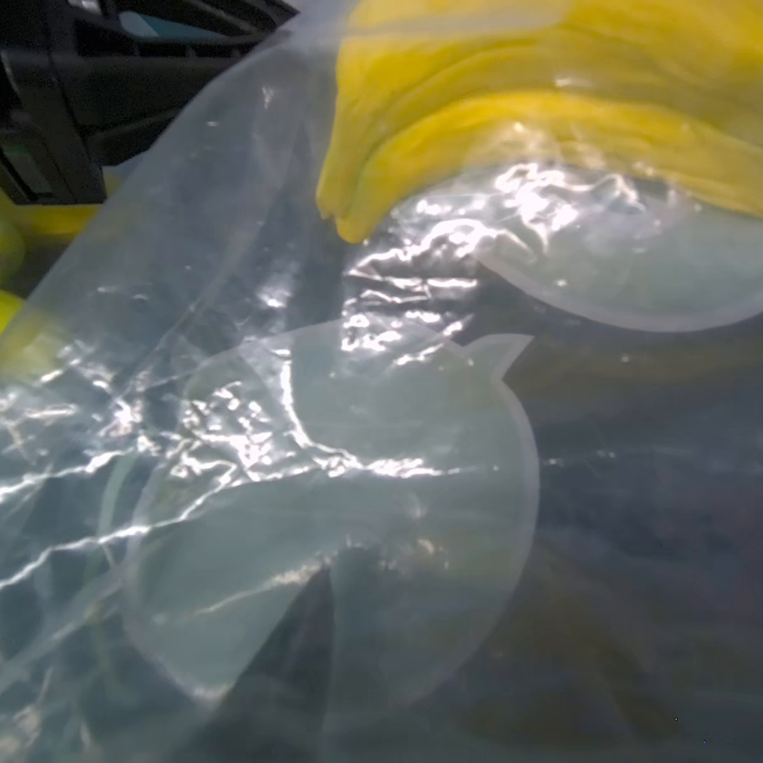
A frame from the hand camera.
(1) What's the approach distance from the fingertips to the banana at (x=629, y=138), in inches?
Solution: 1.0 inches
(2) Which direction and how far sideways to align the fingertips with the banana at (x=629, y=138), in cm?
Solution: Right: 3.7 centimeters
